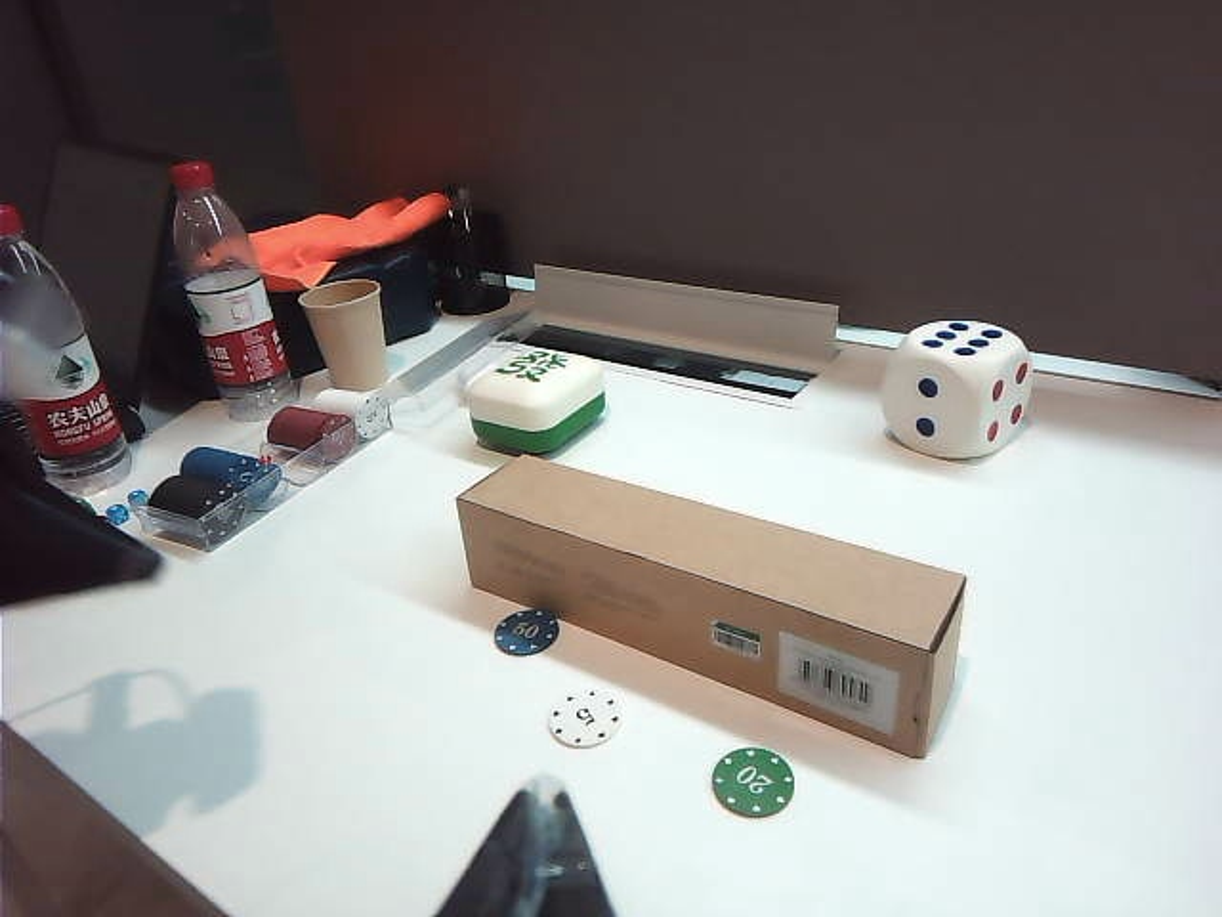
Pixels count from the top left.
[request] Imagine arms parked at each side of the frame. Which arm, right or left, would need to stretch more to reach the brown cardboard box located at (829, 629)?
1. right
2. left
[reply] 2. left
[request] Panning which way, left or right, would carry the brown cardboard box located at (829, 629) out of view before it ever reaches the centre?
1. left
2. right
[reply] 1. left
